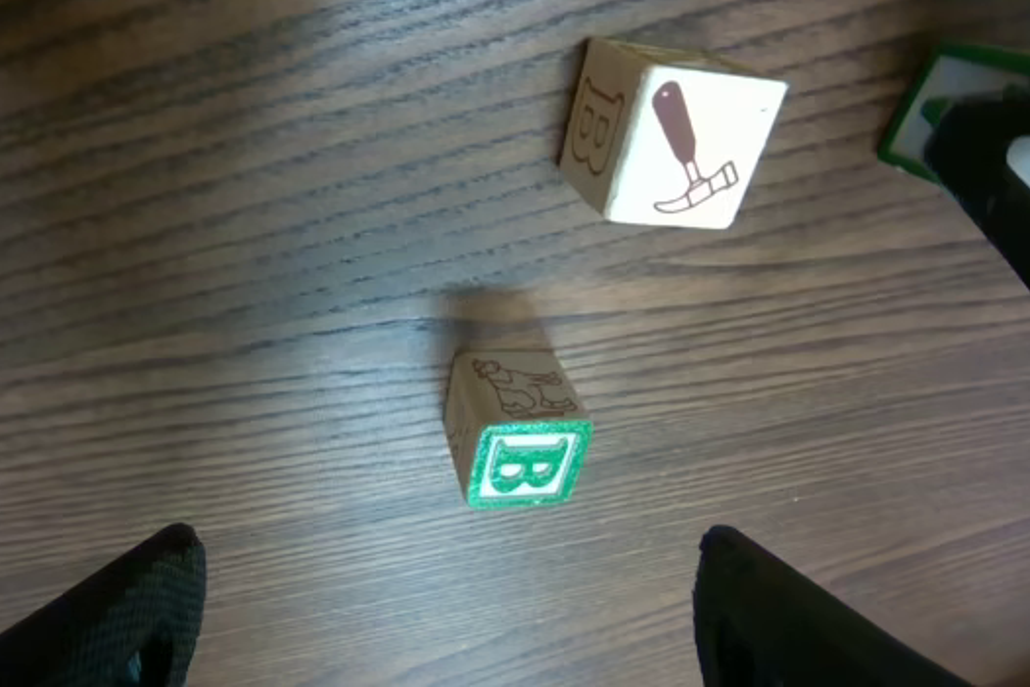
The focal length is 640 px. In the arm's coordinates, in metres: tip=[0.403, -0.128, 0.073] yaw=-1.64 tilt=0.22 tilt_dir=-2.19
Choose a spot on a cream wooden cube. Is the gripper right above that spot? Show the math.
Cream wooden cube: at (676, 110)
Spot straight below the gripper: (380, 299)
Error right in the picture ≈ 0.054 m
Error up in the picture ≈ 0.052 m
Picture right, in the arm's axes = (cos(yaw), sin(yaw)) = (cos(-1.64), sin(-1.64)) = (-0.069, -0.998)
Picture up, in the arm's axes = (-sin(yaw), cos(yaw)) = (0.998, -0.069)
Move = error right × picture right + error up × picture up = 0.054 × (-0.069, -0.998) + 0.052 × (0.998, -0.069) = (0.048, -0.057) m
New position = tip + move = (0.403, -0.128) + (0.048, -0.057) = (0.451, -0.185) m
Length of the move = √(0.048² + (-0.057)²) = 0.075 m
Lined up (within 0.02 m)? 0.075 ≥ 0.02, so no
